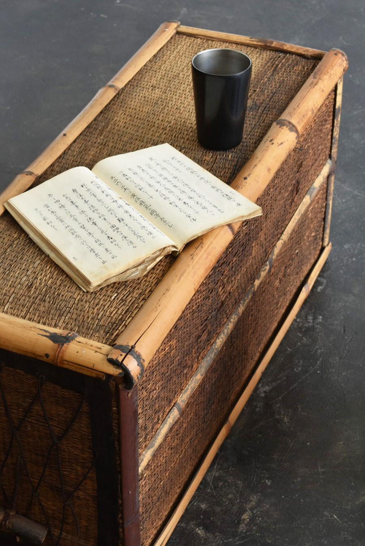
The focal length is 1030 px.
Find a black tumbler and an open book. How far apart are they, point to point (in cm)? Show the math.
Black tumbler: pixel (221, 96), depth ≈ 137.7 cm
Open book: pixel (124, 213), depth ≈ 131.1 cm
Offset in the image plane ≈ 20.3 cm
Depth offset = 137.7 − 131.1 = 6.6 cm
Distance = √(offset in the image plane² + depth offset²) = √(20.3² + 6.6²) = 21.3 cm
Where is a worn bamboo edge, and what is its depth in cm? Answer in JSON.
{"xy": [220, 238], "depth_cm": 128.9}
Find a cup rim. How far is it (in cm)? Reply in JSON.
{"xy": [221, 50], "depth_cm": 143.5}
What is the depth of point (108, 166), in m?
1.386
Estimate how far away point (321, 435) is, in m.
1.586
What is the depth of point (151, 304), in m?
1.202
